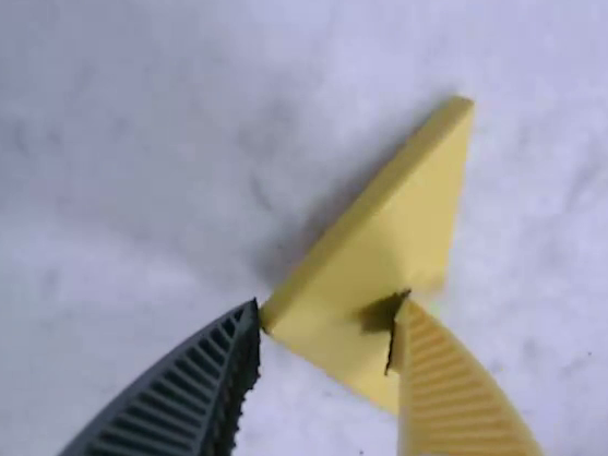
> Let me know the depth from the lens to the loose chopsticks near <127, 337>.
not in frame
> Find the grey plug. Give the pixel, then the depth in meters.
no grey plug in view
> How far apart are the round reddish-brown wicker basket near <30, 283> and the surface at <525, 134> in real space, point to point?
not found
